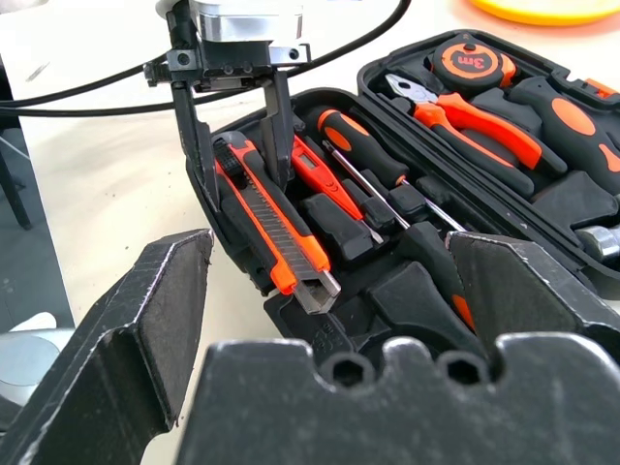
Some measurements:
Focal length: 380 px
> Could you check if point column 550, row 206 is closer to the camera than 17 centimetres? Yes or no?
No.
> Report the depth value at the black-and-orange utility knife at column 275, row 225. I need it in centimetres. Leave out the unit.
20.8
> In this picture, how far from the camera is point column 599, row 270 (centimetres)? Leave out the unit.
19.5
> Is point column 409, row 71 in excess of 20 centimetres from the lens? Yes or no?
Yes.
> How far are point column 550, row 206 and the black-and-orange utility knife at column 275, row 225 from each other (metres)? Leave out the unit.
0.159
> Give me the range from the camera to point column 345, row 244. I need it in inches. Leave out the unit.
8.7
